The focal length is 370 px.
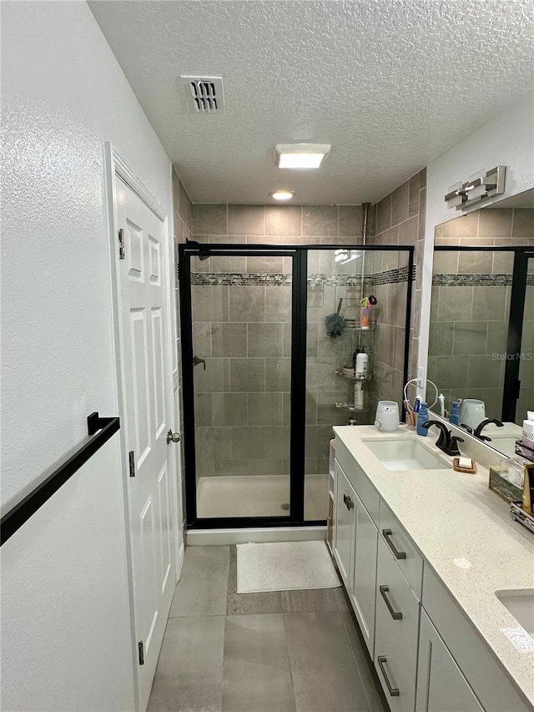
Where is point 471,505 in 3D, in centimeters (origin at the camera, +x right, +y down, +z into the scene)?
(75, 55, 135)

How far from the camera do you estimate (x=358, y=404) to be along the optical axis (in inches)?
112

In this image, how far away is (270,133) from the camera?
1.72 metres

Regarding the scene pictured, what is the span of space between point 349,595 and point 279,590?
422 mm

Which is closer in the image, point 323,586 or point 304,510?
point 323,586

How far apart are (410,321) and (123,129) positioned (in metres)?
1.88

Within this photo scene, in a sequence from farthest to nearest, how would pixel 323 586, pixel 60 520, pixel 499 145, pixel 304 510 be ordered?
pixel 304 510
pixel 323 586
pixel 499 145
pixel 60 520

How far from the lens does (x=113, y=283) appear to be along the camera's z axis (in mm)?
1158

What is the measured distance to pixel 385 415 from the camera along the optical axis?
2.15 meters

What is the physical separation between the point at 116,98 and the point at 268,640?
2.36 m

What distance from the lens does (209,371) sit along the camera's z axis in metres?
2.75

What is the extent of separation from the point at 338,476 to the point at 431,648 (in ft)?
3.61

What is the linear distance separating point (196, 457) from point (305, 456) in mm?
796

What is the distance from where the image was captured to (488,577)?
38.8 inches

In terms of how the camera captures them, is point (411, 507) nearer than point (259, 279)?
Yes

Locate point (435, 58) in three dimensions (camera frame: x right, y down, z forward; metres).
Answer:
(0.54, -0.96, 1.19)

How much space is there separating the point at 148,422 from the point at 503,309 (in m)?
1.63

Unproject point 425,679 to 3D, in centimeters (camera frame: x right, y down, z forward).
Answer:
(47, 96, 109)

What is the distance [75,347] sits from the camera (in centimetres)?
90

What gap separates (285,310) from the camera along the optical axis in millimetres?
2682

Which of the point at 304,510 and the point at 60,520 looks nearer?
the point at 60,520

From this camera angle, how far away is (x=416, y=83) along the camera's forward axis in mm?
1324

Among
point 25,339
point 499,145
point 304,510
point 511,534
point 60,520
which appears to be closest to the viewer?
point 25,339
